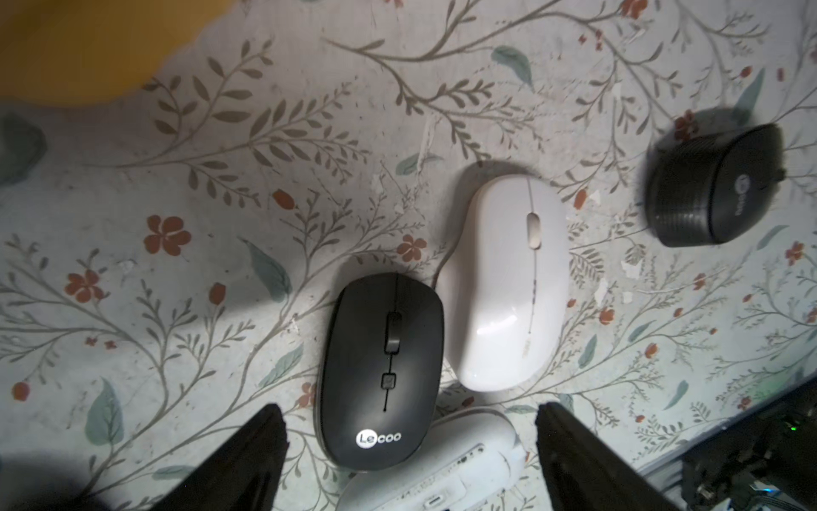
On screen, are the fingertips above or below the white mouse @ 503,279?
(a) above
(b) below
b
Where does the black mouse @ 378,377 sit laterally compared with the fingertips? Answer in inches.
0.5 inches to the left
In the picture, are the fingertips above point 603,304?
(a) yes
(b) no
b
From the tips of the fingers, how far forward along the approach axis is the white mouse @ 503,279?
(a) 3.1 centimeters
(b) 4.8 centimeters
b
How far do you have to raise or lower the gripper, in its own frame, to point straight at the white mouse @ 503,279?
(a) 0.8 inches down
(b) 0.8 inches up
b
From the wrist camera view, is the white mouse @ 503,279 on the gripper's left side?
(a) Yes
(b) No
b
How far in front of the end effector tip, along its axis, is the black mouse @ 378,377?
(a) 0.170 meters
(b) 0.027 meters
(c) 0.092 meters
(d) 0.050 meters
b
